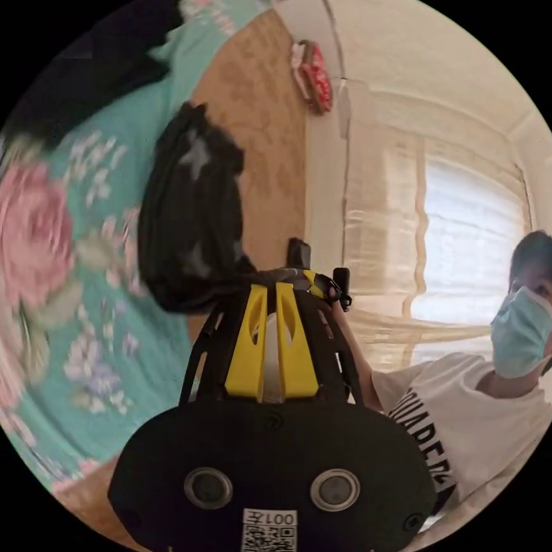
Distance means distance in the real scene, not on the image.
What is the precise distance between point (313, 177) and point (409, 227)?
27.08 inches

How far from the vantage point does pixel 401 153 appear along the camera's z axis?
33.96 inches

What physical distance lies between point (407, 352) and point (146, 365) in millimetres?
1496

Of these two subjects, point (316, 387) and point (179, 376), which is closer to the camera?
point (316, 387)

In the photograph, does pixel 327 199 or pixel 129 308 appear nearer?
pixel 129 308

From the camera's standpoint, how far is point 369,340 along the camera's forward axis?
107.4cm

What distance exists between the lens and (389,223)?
0.95 meters

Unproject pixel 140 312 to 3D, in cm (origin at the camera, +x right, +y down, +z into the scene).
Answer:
(-15.6, 4.0, 16.6)

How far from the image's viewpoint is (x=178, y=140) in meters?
0.17

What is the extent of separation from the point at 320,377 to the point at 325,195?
3.705 ft

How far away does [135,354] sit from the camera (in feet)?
0.51

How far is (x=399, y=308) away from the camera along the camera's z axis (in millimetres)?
1010

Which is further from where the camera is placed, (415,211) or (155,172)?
(415,211)

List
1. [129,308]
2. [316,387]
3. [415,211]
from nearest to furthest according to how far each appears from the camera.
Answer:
[316,387] → [129,308] → [415,211]

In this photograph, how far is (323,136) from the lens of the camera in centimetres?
95.8

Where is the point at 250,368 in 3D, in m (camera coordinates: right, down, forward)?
(-0.010, 0.038, 0.066)

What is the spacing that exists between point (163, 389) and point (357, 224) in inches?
45.13

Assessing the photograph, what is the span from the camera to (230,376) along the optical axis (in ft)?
0.21

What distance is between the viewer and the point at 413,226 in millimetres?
920

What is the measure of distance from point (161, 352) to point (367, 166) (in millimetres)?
1316

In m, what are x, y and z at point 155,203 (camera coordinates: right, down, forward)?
(-0.138, -0.085, 0.169)

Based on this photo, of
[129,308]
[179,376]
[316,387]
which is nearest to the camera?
[316,387]

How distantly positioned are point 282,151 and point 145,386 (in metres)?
0.75
